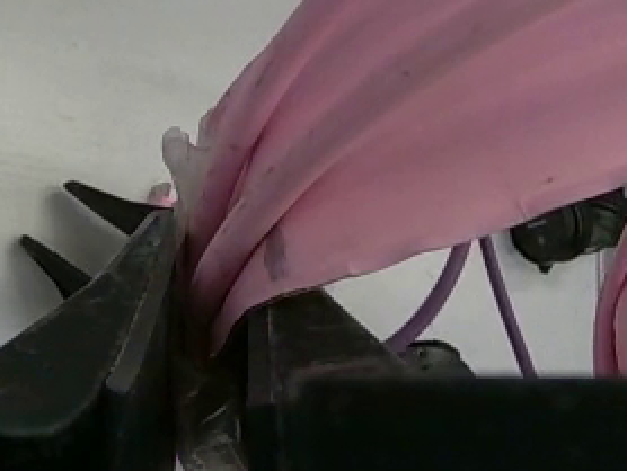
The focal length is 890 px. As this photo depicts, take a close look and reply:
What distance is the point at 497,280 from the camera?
72.6 cm

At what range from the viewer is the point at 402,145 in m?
0.11

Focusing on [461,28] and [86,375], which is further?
[461,28]

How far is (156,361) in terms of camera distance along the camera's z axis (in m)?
0.09

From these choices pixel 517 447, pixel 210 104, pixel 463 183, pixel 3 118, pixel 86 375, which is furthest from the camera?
pixel 210 104

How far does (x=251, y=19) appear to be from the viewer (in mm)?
584

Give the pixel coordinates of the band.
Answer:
(564, 59)

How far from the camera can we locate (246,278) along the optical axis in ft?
0.36

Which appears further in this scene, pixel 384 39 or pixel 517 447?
pixel 384 39

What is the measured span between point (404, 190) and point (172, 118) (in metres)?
0.45

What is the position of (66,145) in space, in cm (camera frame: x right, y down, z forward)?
(-14.0, -5.1, 49.1)

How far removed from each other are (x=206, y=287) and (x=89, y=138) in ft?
1.33

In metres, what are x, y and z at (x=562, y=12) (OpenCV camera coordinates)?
(0.030, -0.027, 0.106)

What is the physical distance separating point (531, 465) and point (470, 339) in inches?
27.36

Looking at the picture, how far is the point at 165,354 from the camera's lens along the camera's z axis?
0.09 meters

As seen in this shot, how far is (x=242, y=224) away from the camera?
0.368ft

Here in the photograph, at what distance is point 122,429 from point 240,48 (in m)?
0.53

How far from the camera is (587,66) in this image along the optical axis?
0.342ft
